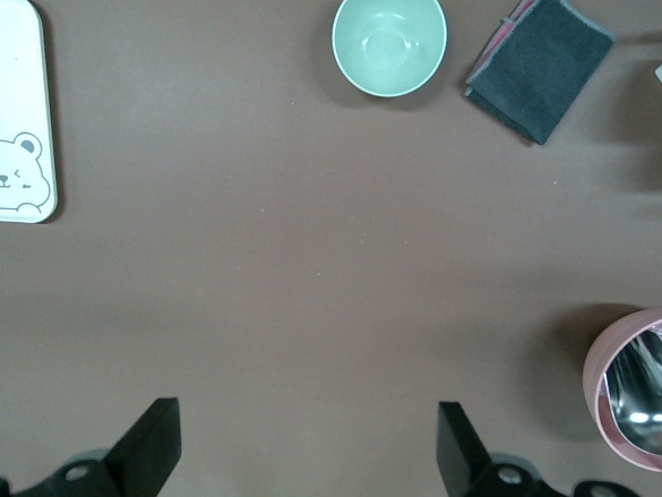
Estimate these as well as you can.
depth from camera for pixel (140, 0)
roughly 20.1 inches

Report the point-to-point distance between pixel (119, 266) and pixel (140, 0).
roughly 12.7 inches

What is the depth value of pixel (84, 19)?
roughly 20.5 inches

How far is pixel (84, 19) to pixel (388, 385)?
roughly 23.2 inches

which is nearer, pixel (294, 14) or pixel (8, 397)
pixel (294, 14)

Camera distance of pixel (388, 385)?
roughly 23.2 inches

